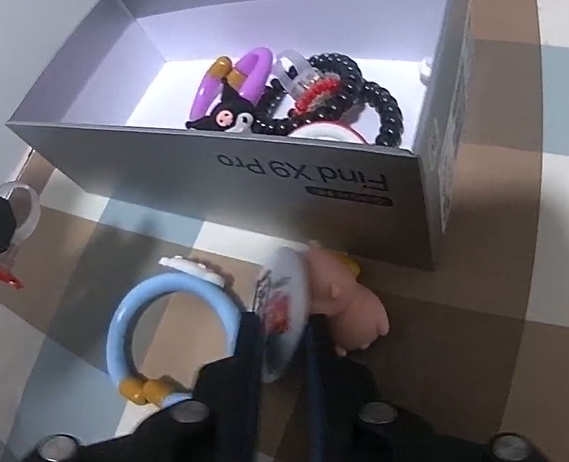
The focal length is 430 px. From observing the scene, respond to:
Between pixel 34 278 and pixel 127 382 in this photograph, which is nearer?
pixel 127 382

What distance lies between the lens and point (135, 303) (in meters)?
0.162

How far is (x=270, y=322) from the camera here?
11.6 cm

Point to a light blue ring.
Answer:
[171, 331]

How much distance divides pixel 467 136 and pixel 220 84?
0.119 meters

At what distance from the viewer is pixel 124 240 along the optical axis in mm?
189

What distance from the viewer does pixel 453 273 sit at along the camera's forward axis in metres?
0.131

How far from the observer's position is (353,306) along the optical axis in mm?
123

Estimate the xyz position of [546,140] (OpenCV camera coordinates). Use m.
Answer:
(0.097, -0.033, 0.137)

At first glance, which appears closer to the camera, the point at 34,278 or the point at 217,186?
the point at 217,186

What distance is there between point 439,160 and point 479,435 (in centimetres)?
7.8

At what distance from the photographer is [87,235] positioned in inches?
7.90

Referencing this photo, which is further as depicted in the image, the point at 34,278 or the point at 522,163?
the point at 34,278

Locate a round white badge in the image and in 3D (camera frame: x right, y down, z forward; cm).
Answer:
(287, 310), at (0.1, 2.1, 11.5)

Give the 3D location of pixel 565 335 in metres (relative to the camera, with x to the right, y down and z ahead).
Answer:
(0.084, 0.032, 0.108)

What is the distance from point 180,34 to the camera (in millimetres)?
214

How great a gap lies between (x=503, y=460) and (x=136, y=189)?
6.29 inches

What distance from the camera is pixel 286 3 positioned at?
171 mm

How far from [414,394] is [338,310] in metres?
0.035
